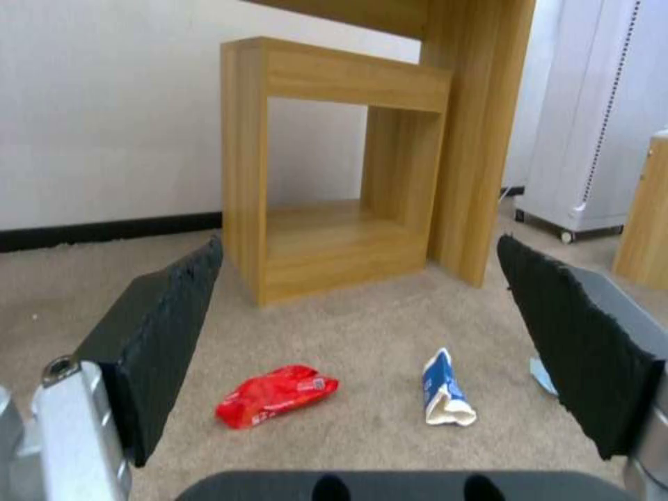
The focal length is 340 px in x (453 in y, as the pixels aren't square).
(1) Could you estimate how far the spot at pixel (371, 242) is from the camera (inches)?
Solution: 41 inches
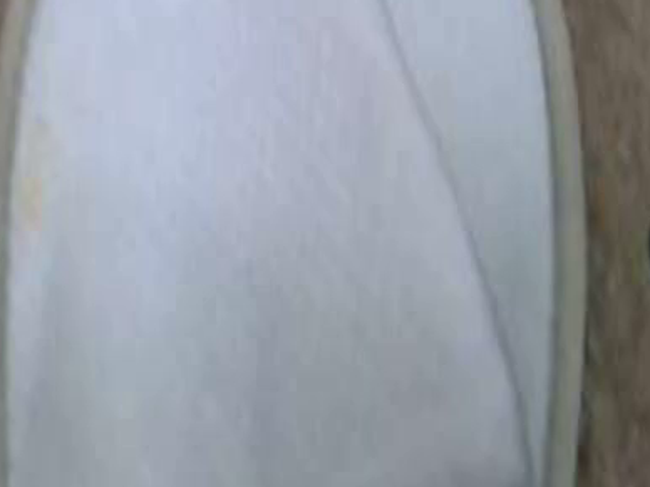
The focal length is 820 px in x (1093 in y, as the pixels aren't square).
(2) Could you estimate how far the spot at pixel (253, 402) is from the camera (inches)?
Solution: 5 inches
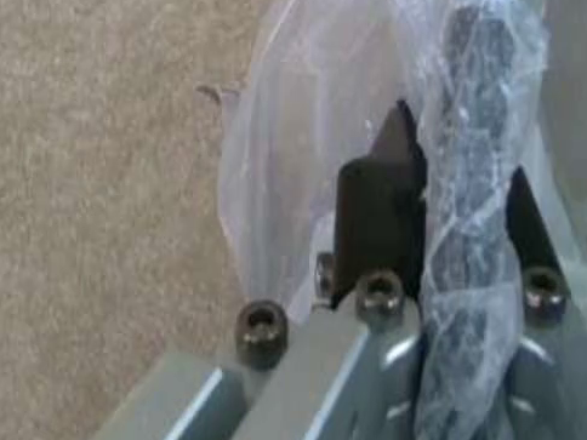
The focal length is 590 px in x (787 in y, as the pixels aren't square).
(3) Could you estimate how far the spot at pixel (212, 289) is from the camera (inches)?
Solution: 16 inches
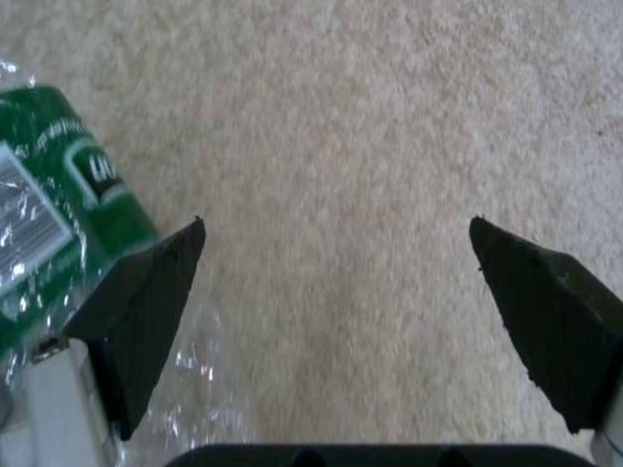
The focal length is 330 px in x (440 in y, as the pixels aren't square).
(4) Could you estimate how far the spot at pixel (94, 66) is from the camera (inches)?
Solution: 6 inches
